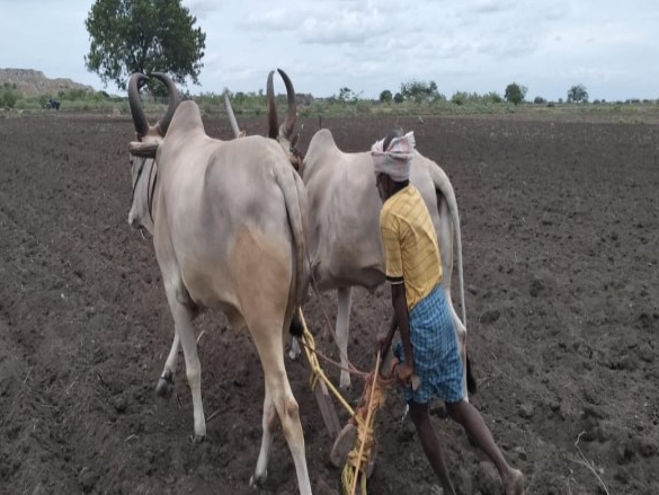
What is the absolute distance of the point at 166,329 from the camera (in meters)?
7.29

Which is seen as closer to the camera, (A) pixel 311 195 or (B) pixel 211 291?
(B) pixel 211 291

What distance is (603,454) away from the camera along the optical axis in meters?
5.25

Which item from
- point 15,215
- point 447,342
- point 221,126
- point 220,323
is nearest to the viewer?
point 447,342

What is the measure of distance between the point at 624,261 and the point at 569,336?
274 cm

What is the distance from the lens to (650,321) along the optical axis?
7.70 meters

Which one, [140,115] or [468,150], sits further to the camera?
[468,150]

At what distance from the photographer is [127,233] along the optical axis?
35.1ft

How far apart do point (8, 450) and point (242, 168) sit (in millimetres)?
2351

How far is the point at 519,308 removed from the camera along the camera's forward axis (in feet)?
26.4

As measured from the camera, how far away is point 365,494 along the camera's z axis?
4481 mm

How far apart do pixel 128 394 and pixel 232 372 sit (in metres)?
0.84

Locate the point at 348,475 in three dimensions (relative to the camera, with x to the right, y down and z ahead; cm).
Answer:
(11, 126, 450)

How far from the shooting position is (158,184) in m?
5.65

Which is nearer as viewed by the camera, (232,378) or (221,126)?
(232,378)

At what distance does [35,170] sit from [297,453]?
42.8ft

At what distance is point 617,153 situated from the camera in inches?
730

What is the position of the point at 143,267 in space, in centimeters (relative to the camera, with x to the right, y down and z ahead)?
(-211, 23, 919)

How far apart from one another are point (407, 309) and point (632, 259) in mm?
6344

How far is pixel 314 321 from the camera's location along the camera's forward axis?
25.3 ft

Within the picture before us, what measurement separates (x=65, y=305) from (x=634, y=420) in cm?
502

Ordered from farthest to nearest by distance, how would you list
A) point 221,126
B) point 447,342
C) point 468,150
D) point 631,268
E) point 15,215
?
point 221,126, point 468,150, point 15,215, point 631,268, point 447,342

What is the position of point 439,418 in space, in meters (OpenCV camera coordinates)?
(0.75, 1.17, 5.58)
